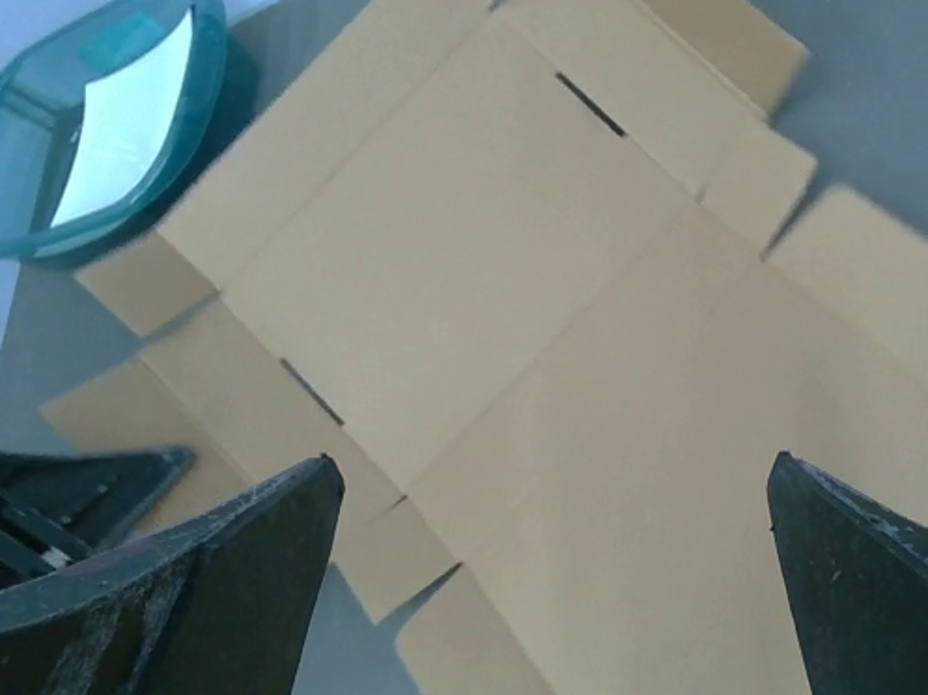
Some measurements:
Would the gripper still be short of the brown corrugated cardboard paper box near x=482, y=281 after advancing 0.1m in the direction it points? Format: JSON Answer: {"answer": true}
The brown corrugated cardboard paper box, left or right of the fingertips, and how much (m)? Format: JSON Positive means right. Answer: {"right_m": -0.051}
